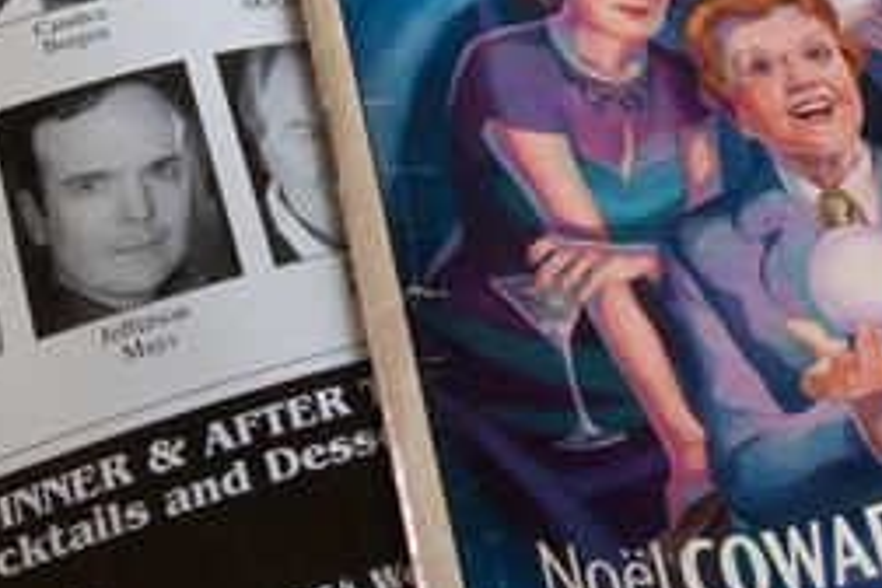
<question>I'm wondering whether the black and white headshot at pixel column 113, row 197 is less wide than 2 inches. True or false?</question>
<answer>true</answer>
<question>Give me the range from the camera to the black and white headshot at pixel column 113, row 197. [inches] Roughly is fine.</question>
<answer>around 18 inches</answer>
